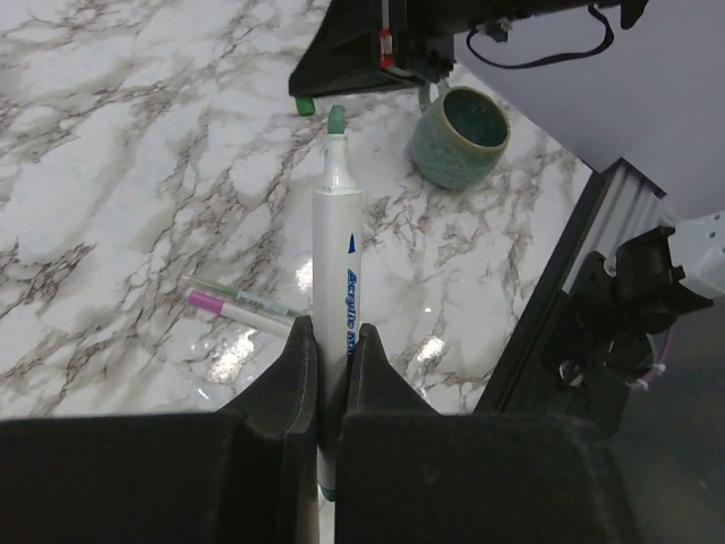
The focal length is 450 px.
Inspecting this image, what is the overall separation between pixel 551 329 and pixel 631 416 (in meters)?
0.134

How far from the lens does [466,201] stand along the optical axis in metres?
0.562

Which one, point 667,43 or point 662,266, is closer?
point 662,266

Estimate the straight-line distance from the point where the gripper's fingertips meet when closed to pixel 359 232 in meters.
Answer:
0.049

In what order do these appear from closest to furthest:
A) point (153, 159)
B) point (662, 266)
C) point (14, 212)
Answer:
point (14, 212)
point (662, 266)
point (153, 159)

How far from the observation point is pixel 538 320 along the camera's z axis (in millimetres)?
523

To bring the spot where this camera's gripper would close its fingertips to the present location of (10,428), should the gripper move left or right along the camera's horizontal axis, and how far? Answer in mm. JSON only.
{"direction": "left", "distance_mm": 21}

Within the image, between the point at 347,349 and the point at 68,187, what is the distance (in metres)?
0.408

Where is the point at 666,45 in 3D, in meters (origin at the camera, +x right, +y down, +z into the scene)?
(0.392, -0.301, 0.572)

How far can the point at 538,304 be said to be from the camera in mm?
532

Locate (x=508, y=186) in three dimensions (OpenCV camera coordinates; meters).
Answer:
(0.193, -0.123, 0.599)

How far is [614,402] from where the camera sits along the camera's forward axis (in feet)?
1.658

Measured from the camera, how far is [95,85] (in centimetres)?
45.8

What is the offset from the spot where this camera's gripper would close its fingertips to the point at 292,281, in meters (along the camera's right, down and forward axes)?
(-0.066, -0.015, 0.291)

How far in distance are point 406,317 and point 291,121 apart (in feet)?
0.874

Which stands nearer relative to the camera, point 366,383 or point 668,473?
point 366,383

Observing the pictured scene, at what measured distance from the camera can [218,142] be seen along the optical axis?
1.566ft

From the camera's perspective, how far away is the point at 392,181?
53.5 centimetres

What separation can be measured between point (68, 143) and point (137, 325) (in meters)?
0.198

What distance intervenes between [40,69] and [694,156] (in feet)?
2.740

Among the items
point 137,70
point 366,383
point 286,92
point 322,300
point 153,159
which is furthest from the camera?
point 286,92

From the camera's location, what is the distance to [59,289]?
1.207ft

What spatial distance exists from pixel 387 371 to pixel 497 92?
743mm

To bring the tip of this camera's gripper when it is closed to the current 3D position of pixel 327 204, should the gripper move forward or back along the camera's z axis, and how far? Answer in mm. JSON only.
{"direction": "back", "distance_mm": 45}

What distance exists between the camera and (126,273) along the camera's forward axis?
39.1cm

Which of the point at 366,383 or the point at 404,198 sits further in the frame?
the point at 404,198

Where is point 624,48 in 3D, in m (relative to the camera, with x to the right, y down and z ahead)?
(0.353, -0.312, 0.598)
